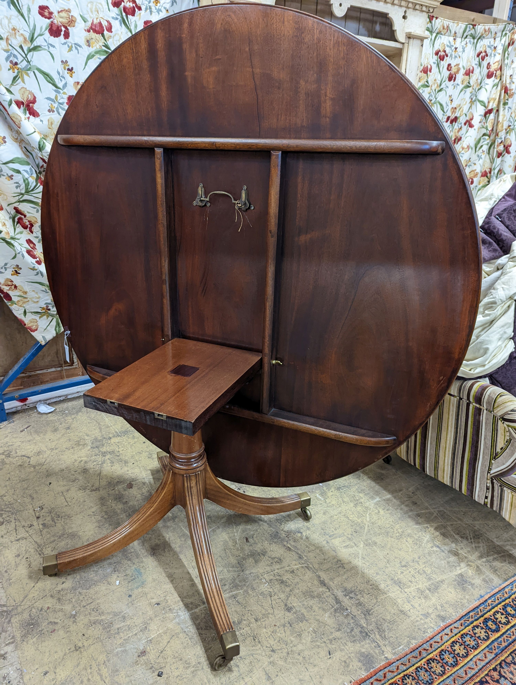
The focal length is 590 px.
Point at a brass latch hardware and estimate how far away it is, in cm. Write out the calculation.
Position in the image: (236, 203)
Edge pixels: (197, 196), (253, 207)
Apparent span = √((253 - 197)² + (207 - 196)²) = 57 px
Real span ≈ 16.0 cm
Depth = focal length · real span / apparent span = 590 · 16.0 / 57 = 165.6 cm
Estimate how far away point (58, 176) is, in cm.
183.8
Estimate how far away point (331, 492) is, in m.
2.47
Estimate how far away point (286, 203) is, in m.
1.62
